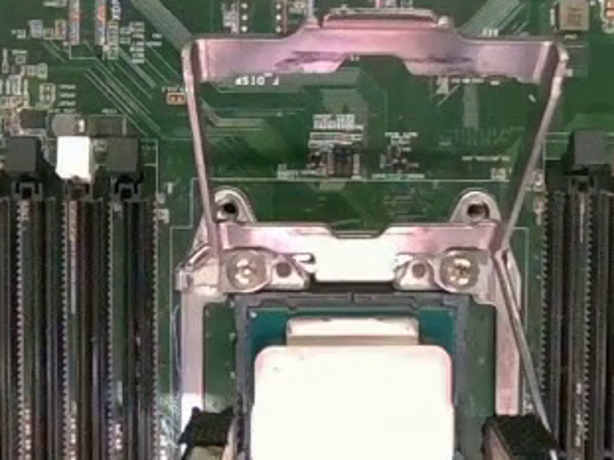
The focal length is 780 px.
Using depth, how far is the surface at <340, 113> from the cpu seen at <350, 439>?
A) 10.5cm B) 7.2cm
B

Using depth, how far is the surface at <451, 346> from the surface at <468, 449>?
A) 0.8cm B) 1.4cm C) 4.4cm D) 2.4cm
D

is the camera less than 33cm away from the cpu seen at <350, 439>
A) No B) Yes
B

How far does the surface at <451, 346> lie from the point of view of this shot?
A) 4.6cm B) 17.8cm C) 9.0cm D) 2.3cm
B

distance from camera to the surface at <123, 76>?
A) 36.1cm B) 17.4cm C) 4.0cm D) 8.4cm
B

The surface at <510, 109> and the surface at <123, 76>: distance?
A) 17.2cm B) 8.8cm C) 33.4cm
B

The surface at <48, 283> — depth?
A) 17.7cm B) 8.9cm C) 12.6cm
A

